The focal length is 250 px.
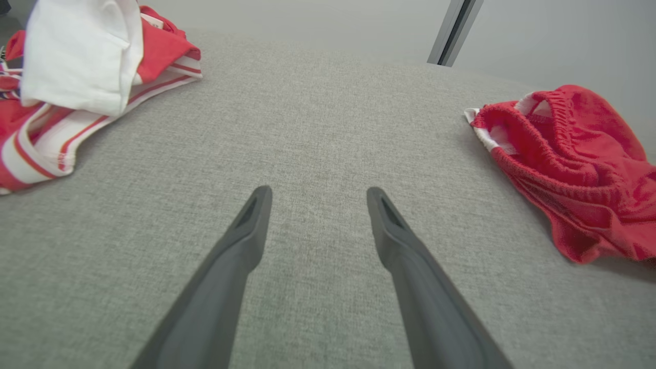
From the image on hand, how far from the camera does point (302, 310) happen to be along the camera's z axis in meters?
0.116

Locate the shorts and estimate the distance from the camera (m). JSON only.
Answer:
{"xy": [574, 153], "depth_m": 0.163}

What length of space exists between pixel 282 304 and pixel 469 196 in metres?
0.137

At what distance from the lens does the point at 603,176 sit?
0.459 ft

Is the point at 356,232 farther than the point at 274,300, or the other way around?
the point at 356,232

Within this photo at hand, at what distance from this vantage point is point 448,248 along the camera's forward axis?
143mm

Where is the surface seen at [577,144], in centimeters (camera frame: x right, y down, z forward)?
(18.5, -2.5, 17.7)

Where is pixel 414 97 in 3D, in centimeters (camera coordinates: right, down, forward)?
(8.9, -8.2, 25.5)

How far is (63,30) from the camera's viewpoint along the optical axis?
0.170 metres

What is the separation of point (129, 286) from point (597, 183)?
25.6 centimetres

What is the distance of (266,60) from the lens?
285 millimetres

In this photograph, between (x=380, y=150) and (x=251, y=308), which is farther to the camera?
(x=380, y=150)

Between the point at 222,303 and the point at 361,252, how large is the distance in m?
0.086

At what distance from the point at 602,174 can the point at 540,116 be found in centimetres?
6.5

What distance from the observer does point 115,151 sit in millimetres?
164

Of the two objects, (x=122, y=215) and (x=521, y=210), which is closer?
(x=122, y=215)

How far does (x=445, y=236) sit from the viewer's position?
0.148 meters

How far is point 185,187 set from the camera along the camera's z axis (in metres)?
0.151
